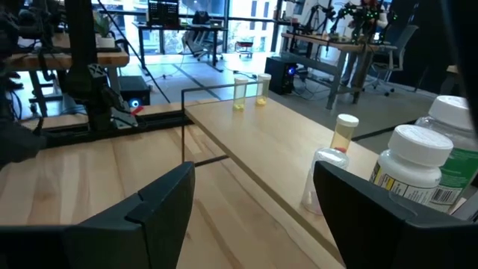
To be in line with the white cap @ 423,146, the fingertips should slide 135 mm to the right.
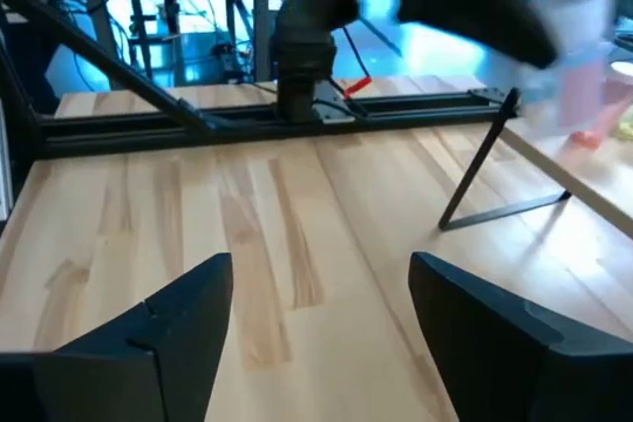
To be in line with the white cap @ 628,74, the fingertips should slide 266 mm to the right.
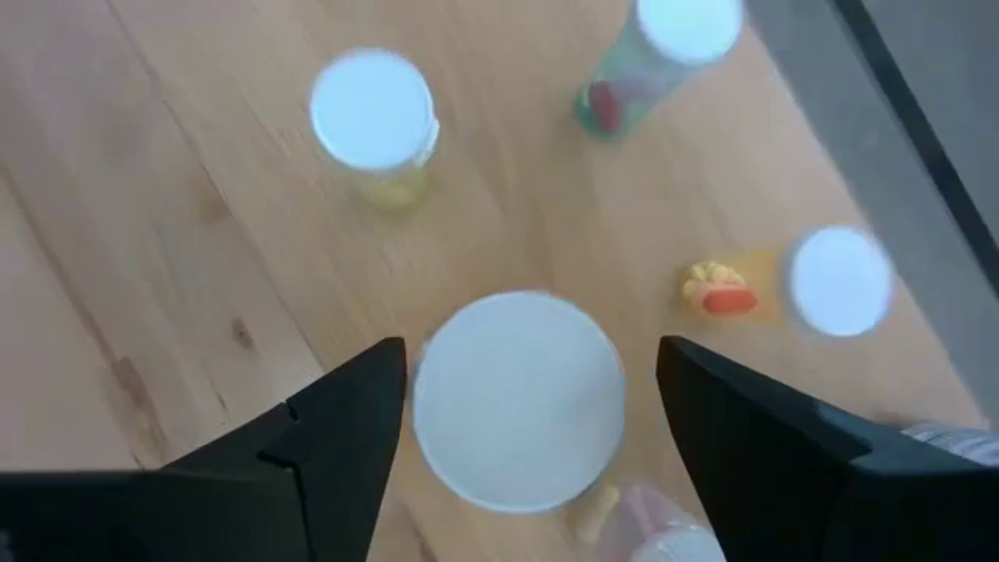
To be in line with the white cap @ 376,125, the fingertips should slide 35 mm to the left.
